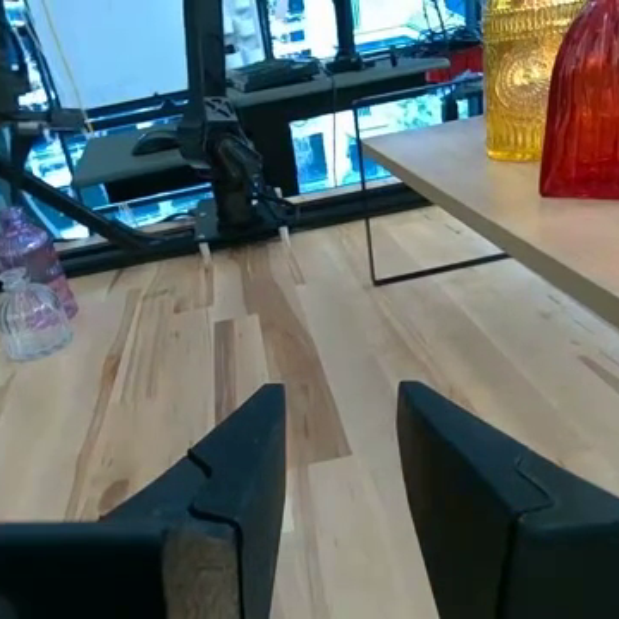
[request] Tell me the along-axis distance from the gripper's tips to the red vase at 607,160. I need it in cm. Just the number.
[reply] 17.2
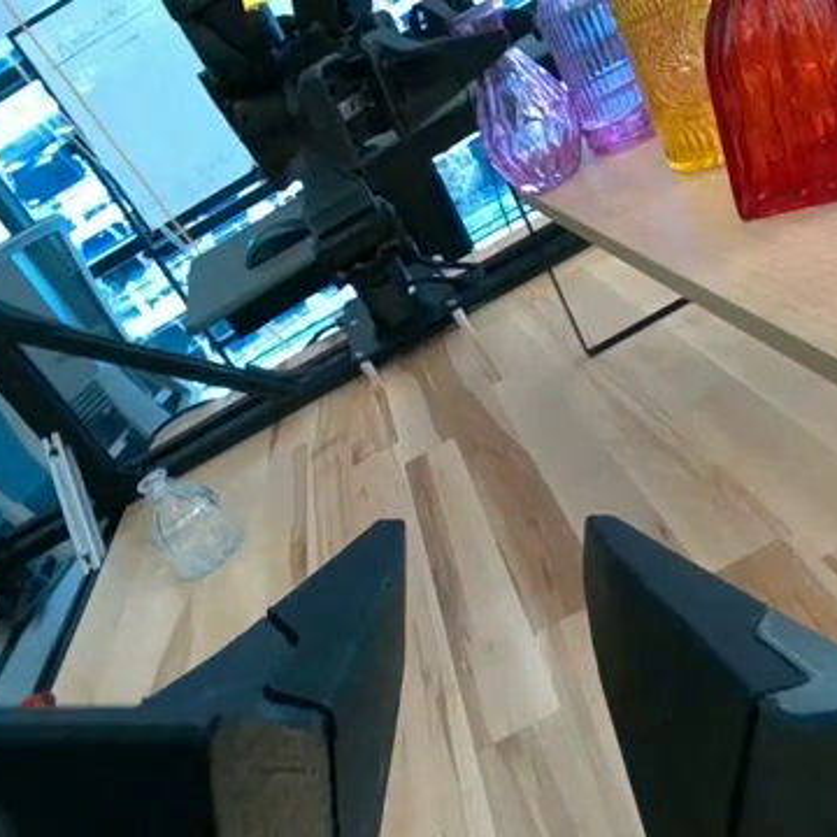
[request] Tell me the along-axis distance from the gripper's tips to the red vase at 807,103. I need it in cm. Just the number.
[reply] 18.9
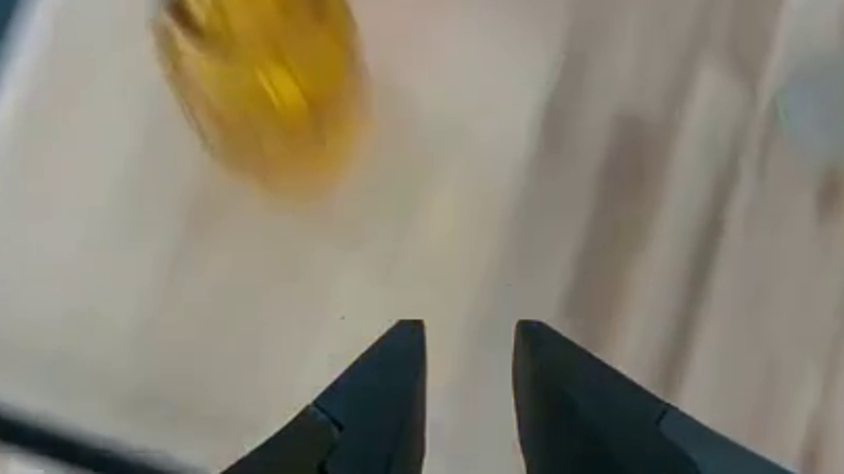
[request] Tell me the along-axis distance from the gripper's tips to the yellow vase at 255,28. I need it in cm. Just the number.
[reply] 8.3
